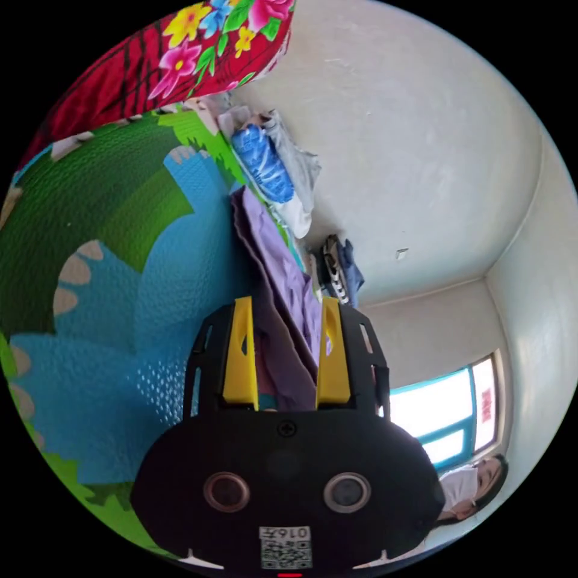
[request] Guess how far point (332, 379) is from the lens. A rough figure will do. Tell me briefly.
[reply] Maybe 67 mm.
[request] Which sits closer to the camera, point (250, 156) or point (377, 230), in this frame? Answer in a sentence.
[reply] It looks like point (250, 156) is nearer.
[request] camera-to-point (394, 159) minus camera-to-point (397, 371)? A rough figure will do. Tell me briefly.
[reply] About -1319 mm.
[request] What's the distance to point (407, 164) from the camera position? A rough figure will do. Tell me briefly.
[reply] 636 mm from the camera.
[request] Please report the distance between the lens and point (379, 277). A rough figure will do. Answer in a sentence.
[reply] It's roughly 1739 mm from the lens.
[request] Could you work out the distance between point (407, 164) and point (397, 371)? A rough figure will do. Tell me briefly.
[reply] Somewhere around 2370 mm.
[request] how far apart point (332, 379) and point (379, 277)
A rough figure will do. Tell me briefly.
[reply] Close to 1933 mm.
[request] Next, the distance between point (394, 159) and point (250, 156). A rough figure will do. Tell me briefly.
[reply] Straight line: 798 mm.
